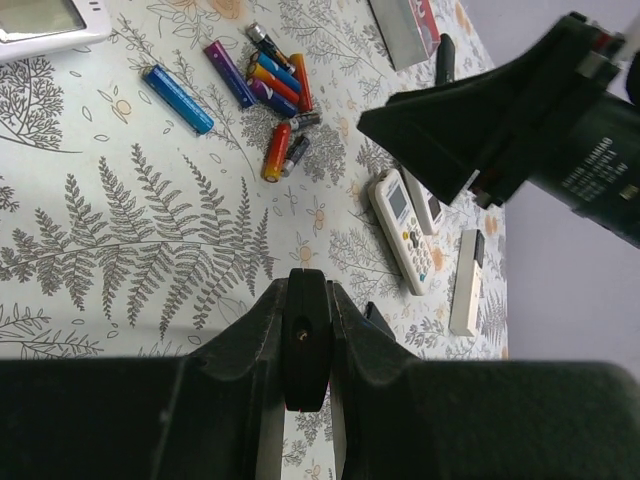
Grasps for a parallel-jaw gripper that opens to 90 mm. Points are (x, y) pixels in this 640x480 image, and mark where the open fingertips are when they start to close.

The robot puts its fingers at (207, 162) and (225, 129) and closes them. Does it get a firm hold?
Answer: No

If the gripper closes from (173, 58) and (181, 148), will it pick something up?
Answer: No

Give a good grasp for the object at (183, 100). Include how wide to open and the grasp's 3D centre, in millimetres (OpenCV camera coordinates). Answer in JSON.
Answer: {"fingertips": [[163, 122], [190, 85]], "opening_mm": 32, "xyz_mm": [-76, -79, 220]}

